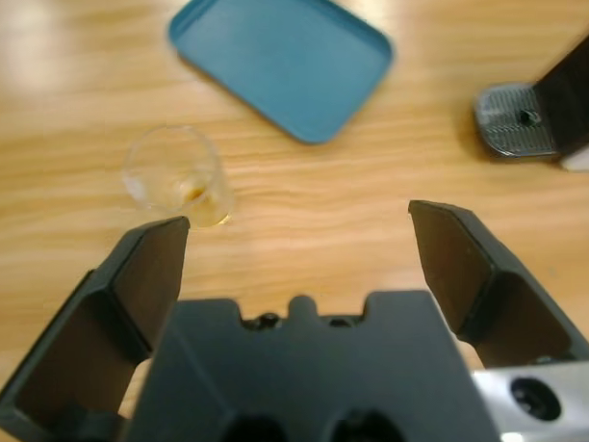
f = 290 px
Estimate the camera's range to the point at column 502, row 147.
It's roughly 29.8 cm from the lens.

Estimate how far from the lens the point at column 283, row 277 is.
Around 28.7 cm.

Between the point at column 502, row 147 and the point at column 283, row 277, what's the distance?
Roughly 26.3 cm.

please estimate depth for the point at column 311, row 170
31.6 cm from the camera.

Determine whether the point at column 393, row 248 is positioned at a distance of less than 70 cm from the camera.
Yes

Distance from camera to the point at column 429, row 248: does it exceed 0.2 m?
No

